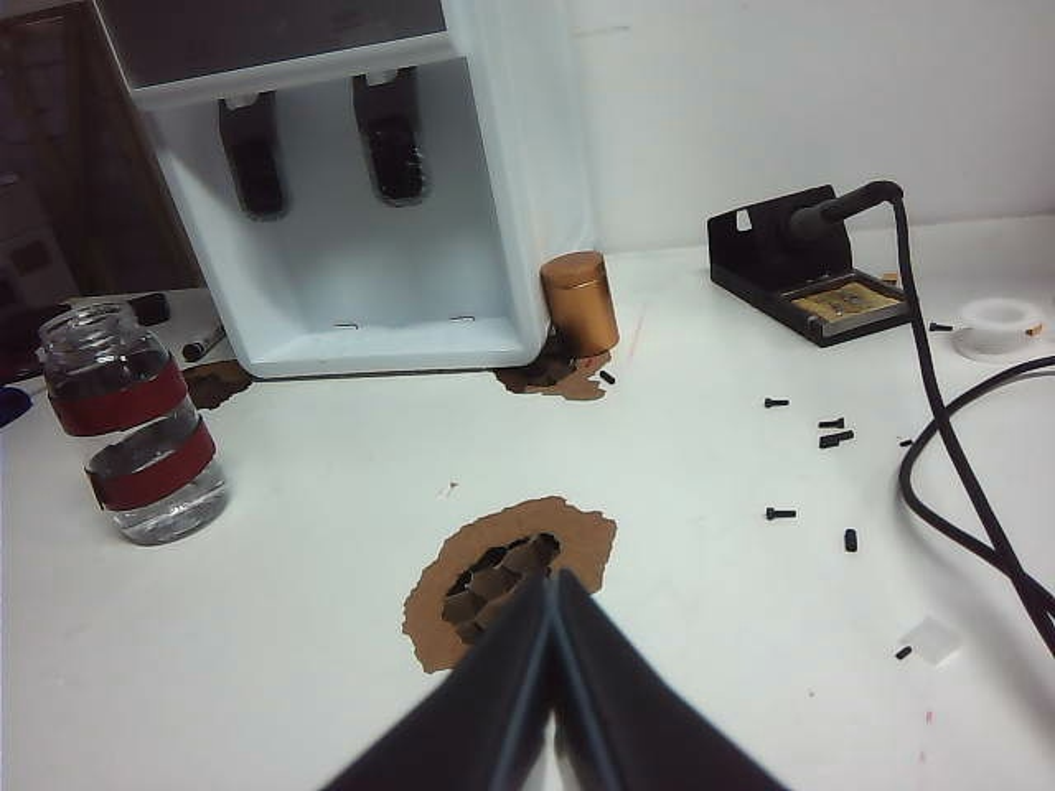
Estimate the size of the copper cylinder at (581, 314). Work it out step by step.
Actual span ≈ 7.5 cm
Opposite edges: (569, 255), (590, 355)
Apparent span = √((590 − 569)² + (355 − 255)²) = 102 px
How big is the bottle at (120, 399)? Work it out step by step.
Actual span ≈ 13.6 cm
Opposite edges: (77, 309), (186, 534)
Apparent span = √((186 − 77)² + (534 − 309)²) = 250 px
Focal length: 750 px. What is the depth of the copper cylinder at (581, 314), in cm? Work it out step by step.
Depth = focal length × actual span ÷ apparent span = 750 × 7.5 ÷ 102 = 55.1 cm
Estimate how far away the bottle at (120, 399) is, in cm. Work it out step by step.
Depth = focal length × actual span ÷ apparent span = 750 × 13.6 ÷ 250 = 40.8 cm
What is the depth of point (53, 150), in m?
2.015
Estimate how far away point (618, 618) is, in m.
0.326
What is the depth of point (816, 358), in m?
0.492
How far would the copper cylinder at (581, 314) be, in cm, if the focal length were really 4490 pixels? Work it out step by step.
Depth = focal length × actual span ÷ apparent span = 4490 × 7.5 ÷ 102 = 330.1 cm
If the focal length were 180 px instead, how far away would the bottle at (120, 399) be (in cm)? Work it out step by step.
Depth = focal length × actual span ÷ apparent span = 180 × 13.6 ÷ 250 = 9.8 cm
